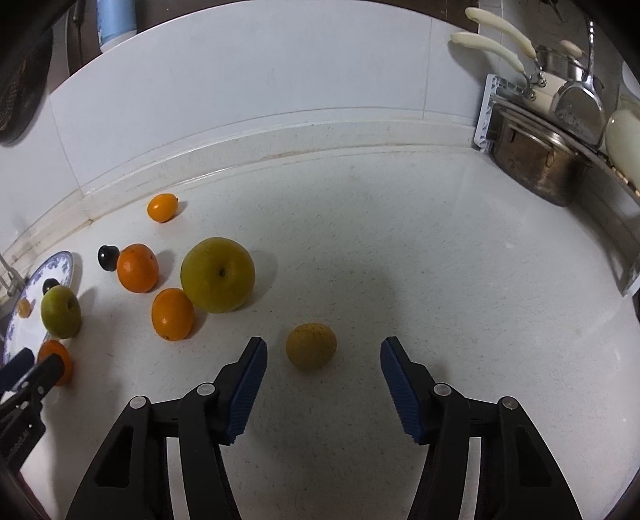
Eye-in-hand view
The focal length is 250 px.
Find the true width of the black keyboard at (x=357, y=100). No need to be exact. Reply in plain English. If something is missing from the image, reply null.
null
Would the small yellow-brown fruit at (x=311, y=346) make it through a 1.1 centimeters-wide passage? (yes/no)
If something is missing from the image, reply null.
No.
